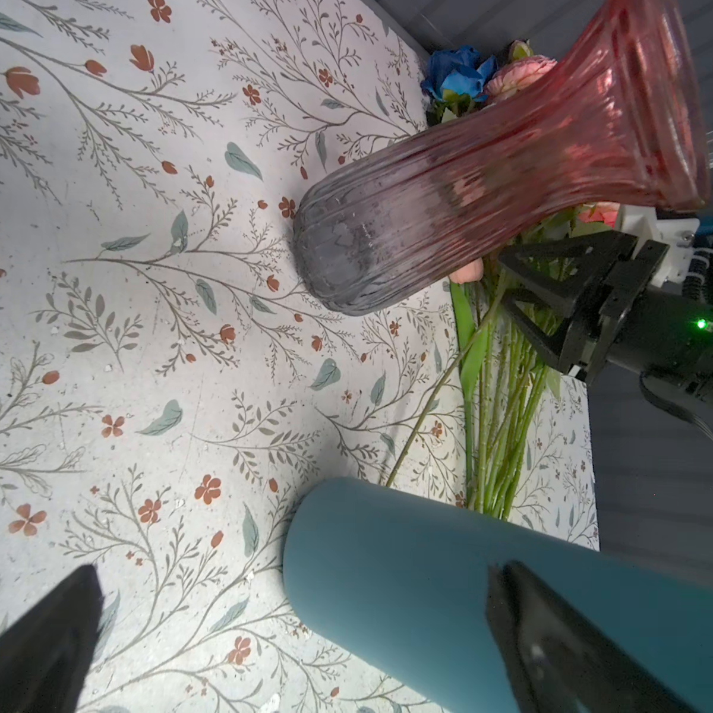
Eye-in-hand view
[request] Calculate the gripper-frame translation, excluding approach, that aligns the gripper with the vase located at 600,135. (Unit: centimeters) Roughly is fine. Answer in JSON. Positive means right and up.
[reply] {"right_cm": 12, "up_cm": 9}
[request] What depth does the camera see the vase located at 600,135 at? (Unit: centimeters) Roughly is fine. Answer in JSON.
[reply] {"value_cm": 16}
